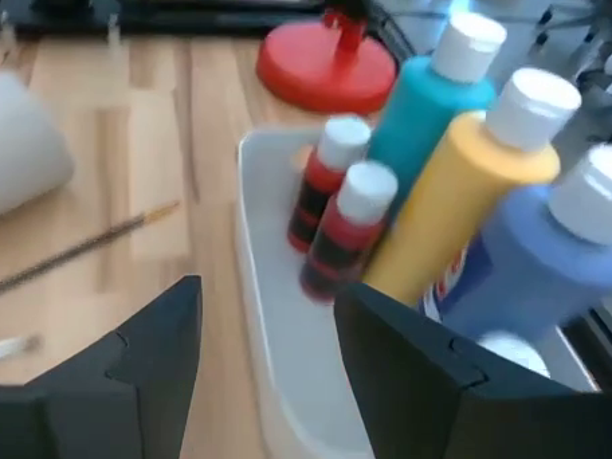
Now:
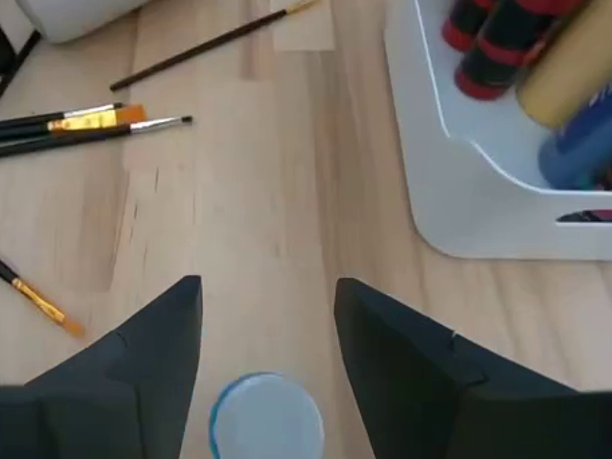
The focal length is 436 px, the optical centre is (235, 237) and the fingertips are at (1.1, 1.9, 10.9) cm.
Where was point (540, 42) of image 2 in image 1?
[358, 263]
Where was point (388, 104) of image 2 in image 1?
[239, 315]
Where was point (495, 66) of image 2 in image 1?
[326, 279]
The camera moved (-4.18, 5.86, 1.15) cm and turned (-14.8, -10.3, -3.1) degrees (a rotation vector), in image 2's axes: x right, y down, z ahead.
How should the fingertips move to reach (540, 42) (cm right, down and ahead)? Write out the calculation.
Match in image 1: (358, 263)
Lens distortion: small
Corrected for the turn = (358, 263) rotated by (14.8, 10.3, 3.1) degrees = (453, 156)
Disparity in y = 156 - 42 = 114 px
Pixels from centre = 156 - 237 = -81 px
Depth = (focal length * move down - pixels from centre * move ahead) / disparity = (436 * 5.86 - (-81) * 1.15) / 114 = (2554.96 - (-93.15)) / 114 = 2648.11 / 114 = 23.2 cm
Right of the camera: about 16.5 cm
Down from the camera: about -10.5 cm
From the fingertips = (right, down, depth) - fingertips = (16.5, -10.5, 23.2) - (1.1, 1.9, 10.9) = (15.4, -12.4, 12.3) cm
Between the fingers? no
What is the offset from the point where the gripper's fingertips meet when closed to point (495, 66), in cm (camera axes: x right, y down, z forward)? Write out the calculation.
Match in image 1: (326, 279)
Lens distortion: small
Corrected for the turn = (326, 279) rotated by (14.8, 10.3, 3.1) degrees = (414, 172)
Disparity in y = 172 - 66 = 106 px
Pixels from centre = 172 - 237 = -65 px
Depth = (focal length * move down - pixels from centre * move ahead) / disparity = (436 * 5.86 - (-65) * 1.15) / 106 = (2554.96 - (-74.75)) / 106 = 2629.71 / 106 = 24.8 cm
Right of the camera: about 15.1 cm
Down from the camera: about -9.8 cm
From the fingertips = (right, down, depth) - fingertips = (15.1, -9.8, 24.8) - (1.1, 1.9, 10.9) = (14.0, -11.7, 13.9) cm
Between the fingers? no
